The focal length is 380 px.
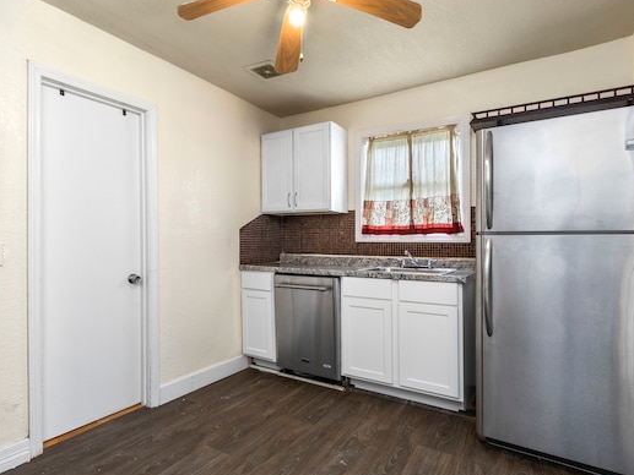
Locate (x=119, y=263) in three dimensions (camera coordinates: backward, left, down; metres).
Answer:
(-2.51, 1.34, 0.18)

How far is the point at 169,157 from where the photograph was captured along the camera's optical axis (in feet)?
9.17

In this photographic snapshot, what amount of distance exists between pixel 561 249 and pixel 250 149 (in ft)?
8.85

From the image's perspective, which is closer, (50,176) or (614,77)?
(50,176)

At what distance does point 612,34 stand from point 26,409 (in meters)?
4.17

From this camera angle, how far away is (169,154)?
2.80 m

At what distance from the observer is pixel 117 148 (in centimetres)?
251

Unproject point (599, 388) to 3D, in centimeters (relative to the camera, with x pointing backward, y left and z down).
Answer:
(-181, -134, 72)

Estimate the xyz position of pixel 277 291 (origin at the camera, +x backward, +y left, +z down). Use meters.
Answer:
(-3.24, 0.34, 0.47)

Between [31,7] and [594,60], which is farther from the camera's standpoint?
[594,60]

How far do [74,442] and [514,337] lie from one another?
255 cm

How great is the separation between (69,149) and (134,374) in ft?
5.06

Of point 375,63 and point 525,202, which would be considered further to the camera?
point 375,63

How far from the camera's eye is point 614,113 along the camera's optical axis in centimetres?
180

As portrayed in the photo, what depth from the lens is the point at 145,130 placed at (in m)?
2.65

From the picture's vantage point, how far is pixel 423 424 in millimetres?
2395

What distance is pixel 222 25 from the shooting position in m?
2.31

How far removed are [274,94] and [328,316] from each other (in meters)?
2.03

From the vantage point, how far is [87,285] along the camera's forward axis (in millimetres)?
2333

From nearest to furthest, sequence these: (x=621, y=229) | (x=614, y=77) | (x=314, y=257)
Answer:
(x=621, y=229)
(x=614, y=77)
(x=314, y=257)

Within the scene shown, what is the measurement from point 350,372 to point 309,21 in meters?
2.45

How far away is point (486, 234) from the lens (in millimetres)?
2088

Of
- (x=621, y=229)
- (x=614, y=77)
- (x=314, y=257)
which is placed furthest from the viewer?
(x=314, y=257)
